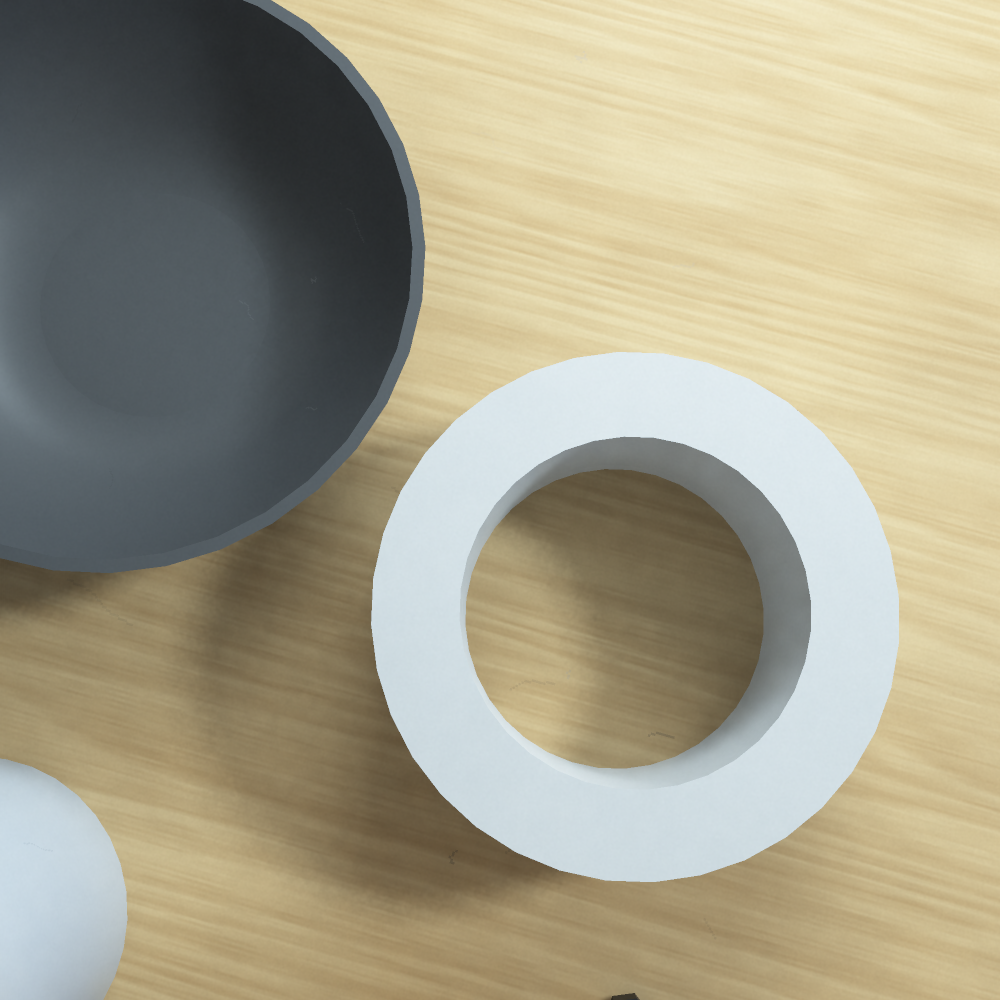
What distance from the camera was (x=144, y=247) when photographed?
32.1 cm

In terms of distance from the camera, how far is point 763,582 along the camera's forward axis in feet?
1.016

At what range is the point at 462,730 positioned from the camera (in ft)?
0.863

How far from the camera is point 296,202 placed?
31.8 centimetres

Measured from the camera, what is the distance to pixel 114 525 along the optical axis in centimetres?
29.3

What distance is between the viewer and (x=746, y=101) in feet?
1.085

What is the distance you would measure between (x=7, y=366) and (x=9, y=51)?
77 millimetres

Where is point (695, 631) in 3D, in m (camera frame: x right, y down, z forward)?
(0.050, 0.033, 0.313)

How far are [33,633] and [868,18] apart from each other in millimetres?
274

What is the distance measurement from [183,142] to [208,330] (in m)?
0.050

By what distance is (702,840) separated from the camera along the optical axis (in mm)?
260

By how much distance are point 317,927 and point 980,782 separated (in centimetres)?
16.9

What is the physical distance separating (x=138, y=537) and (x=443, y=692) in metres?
0.082

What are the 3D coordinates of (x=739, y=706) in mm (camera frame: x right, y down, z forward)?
(60, 52, 308)

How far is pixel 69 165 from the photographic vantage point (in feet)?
1.053

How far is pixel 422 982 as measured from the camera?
0.993 feet

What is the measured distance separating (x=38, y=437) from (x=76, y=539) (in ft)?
0.130

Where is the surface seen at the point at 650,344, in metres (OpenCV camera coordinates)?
(0.039, -0.041, 0.323)
